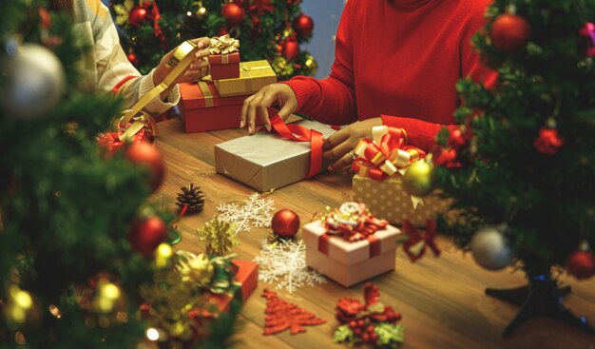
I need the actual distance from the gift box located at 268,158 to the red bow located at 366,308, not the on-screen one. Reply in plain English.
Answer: They're about 1.9ft apart.
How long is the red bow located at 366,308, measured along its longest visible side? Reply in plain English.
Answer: I'd put the red bow located at 366,308 at 0.4ft.
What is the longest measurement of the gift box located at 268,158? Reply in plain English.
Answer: Best guess, 1.0ft.
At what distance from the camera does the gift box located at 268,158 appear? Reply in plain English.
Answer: It's 7.5ft away.
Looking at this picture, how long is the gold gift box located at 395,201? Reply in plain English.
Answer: 0.7ft or so.
